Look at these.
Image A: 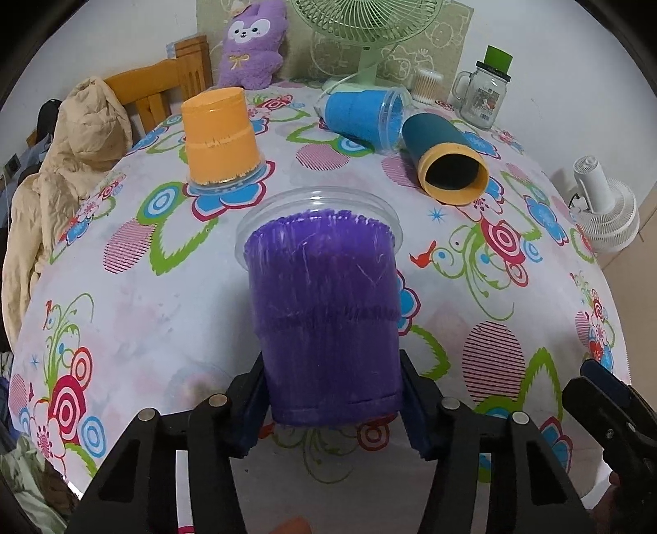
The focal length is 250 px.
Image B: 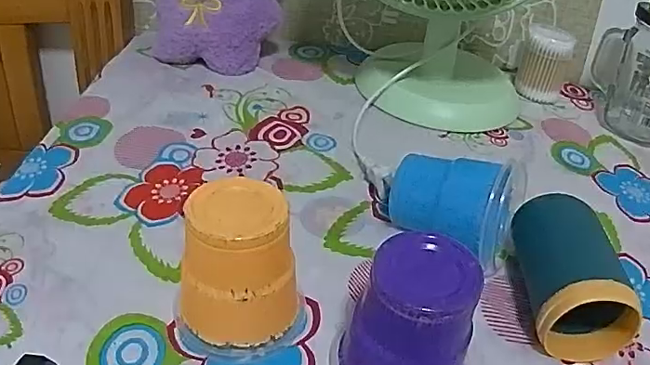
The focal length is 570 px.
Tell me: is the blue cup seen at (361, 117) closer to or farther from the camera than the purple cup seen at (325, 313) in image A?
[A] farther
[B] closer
[A] farther
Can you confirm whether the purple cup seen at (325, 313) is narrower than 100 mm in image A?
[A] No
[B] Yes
[B] Yes
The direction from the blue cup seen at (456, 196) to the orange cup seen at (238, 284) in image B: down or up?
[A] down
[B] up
[A] down
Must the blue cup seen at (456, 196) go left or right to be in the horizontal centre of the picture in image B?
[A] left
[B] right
[A] left
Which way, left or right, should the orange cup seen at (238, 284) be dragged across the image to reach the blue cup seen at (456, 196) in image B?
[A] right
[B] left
[A] right
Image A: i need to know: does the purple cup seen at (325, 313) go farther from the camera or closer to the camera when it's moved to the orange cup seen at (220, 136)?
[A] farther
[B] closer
[A] farther
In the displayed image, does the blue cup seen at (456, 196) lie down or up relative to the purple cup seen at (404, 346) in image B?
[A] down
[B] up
[B] up
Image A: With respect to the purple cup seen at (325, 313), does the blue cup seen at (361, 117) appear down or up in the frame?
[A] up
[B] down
[A] up
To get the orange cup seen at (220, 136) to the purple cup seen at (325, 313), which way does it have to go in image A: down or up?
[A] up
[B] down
[B] down
